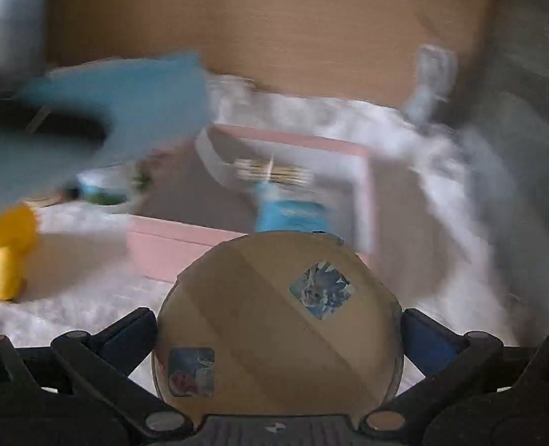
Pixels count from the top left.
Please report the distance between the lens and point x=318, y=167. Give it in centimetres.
44.0 cm
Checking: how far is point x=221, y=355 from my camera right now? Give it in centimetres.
10.6 cm
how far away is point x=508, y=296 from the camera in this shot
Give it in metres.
0.248 m
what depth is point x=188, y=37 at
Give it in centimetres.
46.9 cm
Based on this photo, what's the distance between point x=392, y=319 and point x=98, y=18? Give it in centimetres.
56.7 cm
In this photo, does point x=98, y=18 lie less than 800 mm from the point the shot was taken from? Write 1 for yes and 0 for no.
1
